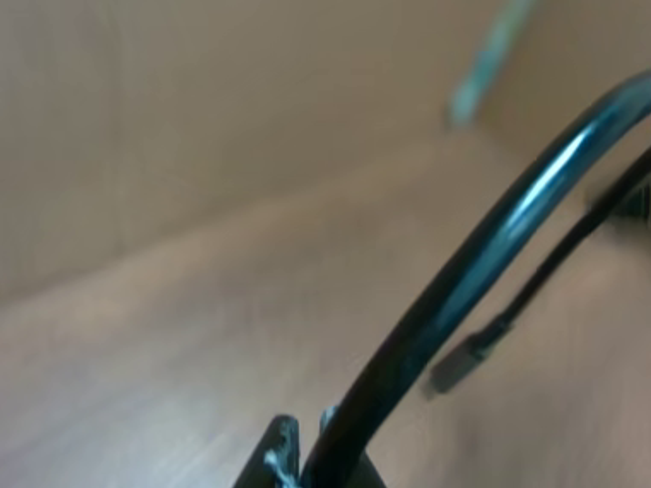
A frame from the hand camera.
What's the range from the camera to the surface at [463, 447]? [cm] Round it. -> approximately 65 centimeters
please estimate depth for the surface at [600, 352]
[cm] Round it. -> approximately 81 centimeters
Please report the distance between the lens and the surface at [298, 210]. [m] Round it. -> approximately 0.84 meters
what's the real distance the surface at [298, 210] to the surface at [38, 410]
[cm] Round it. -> approximately 44 centimeters
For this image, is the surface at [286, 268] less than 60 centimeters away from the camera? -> no
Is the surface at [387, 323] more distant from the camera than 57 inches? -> no
